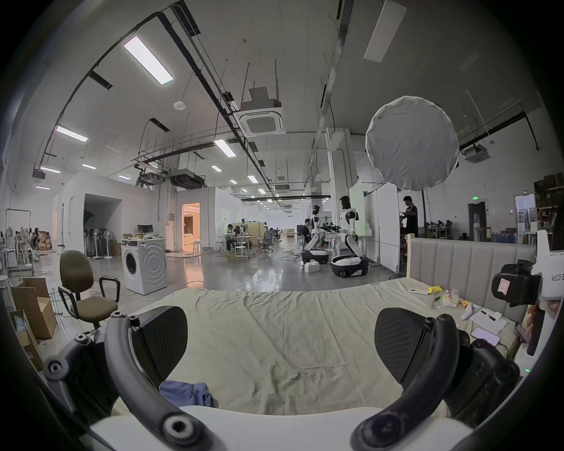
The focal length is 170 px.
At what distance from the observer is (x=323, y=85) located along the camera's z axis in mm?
3791

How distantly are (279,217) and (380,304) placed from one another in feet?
24.389

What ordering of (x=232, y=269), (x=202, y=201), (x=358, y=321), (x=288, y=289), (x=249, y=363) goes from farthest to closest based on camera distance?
(x=202, y=201), (x=232, y=269), (x=288, y=289), (x=358, y=321), (x=249, y=363)

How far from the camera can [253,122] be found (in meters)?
3.178

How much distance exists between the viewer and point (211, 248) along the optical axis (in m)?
7.073

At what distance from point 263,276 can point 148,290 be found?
2.339 metres

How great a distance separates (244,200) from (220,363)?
27.265ft

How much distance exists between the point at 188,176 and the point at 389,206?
23.656 ft

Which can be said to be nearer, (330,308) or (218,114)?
(330,308)

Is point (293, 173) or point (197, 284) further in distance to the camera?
point (293, 173)

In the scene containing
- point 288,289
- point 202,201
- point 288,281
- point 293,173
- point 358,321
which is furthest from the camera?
point 293,173

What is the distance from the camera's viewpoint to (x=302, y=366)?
0.440 m

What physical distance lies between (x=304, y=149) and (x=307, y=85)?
392.0 centimetres

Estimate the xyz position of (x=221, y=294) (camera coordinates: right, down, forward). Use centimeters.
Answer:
(-46.1, 52.0, 115.5)

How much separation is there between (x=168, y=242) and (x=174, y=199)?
85.56 inches

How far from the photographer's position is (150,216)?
6.407 metres

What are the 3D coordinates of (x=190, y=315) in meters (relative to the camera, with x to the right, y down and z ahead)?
(-0.524, 0.510, 0.771)

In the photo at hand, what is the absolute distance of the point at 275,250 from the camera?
7139 mm

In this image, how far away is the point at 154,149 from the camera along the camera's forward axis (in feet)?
19.425

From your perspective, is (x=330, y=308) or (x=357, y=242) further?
(x=357, y=242)

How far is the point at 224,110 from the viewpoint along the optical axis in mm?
3030

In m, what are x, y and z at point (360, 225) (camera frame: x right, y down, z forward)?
(1.991, -0.007, 3.944)

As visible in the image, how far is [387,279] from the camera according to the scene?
96.40 inches
